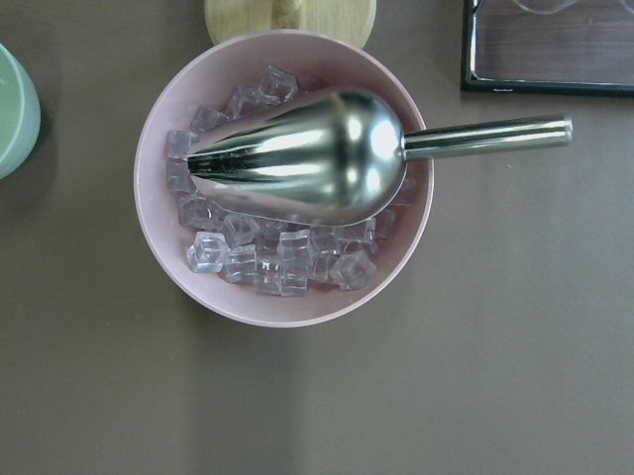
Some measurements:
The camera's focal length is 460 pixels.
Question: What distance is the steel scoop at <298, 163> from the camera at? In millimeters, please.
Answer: around 297 mm

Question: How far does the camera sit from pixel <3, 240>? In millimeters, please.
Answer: around 412 mm

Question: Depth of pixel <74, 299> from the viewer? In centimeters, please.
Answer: around 40.6 cm

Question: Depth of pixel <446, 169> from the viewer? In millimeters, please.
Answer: around 397 mm

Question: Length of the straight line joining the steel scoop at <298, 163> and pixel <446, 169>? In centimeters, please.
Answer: around 15.9 cm

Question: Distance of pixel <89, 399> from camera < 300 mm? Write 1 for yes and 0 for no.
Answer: 0

